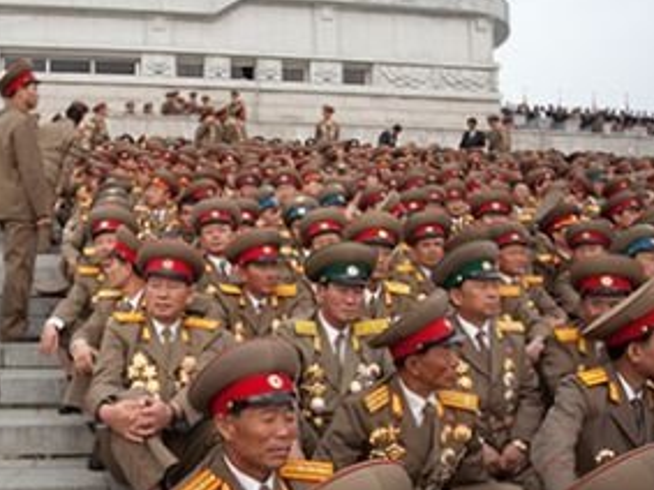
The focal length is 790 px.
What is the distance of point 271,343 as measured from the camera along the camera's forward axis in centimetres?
350

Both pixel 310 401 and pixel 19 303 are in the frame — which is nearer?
pixel 310 401

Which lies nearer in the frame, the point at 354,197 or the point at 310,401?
the point at 310,401

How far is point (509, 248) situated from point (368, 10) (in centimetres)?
2720

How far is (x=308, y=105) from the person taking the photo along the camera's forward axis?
104ft

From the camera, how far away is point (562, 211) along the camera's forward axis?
1080cm

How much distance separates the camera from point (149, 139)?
23.2m

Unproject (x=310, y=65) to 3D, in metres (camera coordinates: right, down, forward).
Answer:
(-0.86, -6.98, 32.18)

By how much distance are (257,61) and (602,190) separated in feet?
61.4

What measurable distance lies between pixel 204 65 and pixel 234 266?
25246 millimetres

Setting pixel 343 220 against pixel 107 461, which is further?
pixel 343 220

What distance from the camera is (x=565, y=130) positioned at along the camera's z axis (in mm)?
32633

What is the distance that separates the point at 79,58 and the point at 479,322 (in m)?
27.2

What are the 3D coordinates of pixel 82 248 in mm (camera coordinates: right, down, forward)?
(-2760, 26, 8574)

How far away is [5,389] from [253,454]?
10.6 ft

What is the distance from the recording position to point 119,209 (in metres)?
7.42

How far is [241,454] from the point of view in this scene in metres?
3.43

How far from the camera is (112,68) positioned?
99.4ft

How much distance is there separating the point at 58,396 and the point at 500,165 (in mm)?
14885

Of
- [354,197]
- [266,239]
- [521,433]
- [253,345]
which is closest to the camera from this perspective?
[253,345]

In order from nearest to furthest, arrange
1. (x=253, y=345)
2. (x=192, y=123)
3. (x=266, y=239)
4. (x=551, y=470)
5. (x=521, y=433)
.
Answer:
(x=253, y=345)
(x=551, y=470)
(x=521, y=433)
(x=266, y=239)
(x=192, y=123)

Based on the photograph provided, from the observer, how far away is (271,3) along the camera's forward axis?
31958 millimetres

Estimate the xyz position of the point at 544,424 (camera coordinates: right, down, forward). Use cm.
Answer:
(120, 105, 492)
